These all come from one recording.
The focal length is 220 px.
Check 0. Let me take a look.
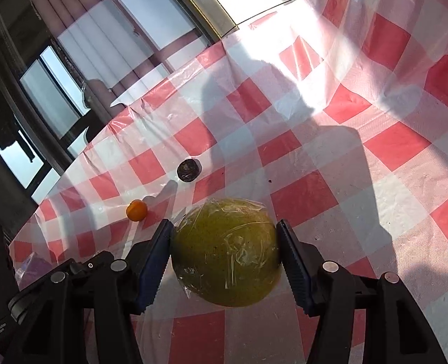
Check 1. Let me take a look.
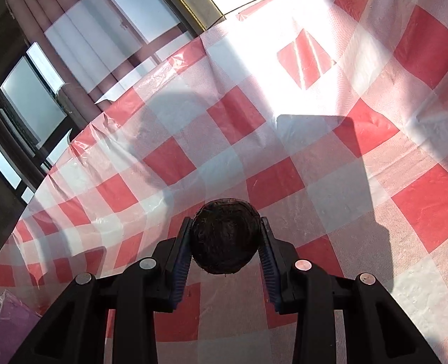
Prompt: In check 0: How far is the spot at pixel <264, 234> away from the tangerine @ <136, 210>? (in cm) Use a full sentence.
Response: The Euclidean distance from the spot at pixel <264, 234> to the tangerine @ <136, 210> measures 31.1 centimetres.

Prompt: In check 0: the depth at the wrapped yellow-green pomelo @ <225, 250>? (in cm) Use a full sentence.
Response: The wrapped yellow-green pomelo @ <225, 250> appears at a camera distance of 10.0 centimetres.

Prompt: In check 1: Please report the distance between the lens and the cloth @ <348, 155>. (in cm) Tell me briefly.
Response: The depth at the cloth @ <348, 155> is 18.0 centimetres.

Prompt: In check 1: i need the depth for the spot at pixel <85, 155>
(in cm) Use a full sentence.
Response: The estimated depth of the spot at pixel <85, 155> from the camera is 27.8 centimetres.

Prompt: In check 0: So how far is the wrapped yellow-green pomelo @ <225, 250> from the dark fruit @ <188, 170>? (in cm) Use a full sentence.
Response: From the wrapped yellow-green pomelo @ <225, 250> to the dark fruit @ <188, 170> it is 27.2 centimetres.

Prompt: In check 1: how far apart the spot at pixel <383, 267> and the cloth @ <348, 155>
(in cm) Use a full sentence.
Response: The 3D distance between the spot at pixel <383, 267> and the cloth @ <348, 155> comes to 11.4 centimetres.

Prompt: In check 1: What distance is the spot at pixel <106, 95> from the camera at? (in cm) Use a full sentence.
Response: The camera sees the spot at pixel <106, 95> at a depth of 51.6 centimetres.

